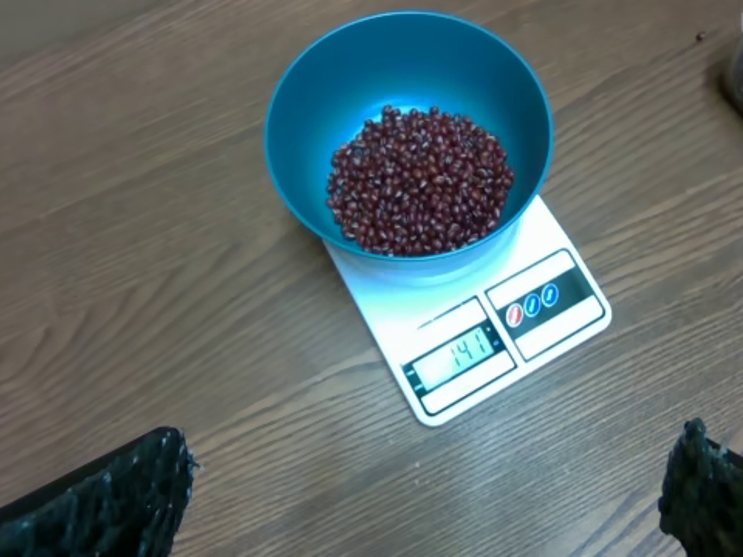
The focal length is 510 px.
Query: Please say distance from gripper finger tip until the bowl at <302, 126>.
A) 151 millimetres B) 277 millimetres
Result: B)
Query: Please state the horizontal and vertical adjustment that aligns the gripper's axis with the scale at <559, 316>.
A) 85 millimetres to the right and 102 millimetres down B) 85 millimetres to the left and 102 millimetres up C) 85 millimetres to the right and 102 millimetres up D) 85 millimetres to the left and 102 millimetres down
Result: A)
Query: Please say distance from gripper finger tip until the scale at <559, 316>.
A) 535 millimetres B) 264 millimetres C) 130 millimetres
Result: B)
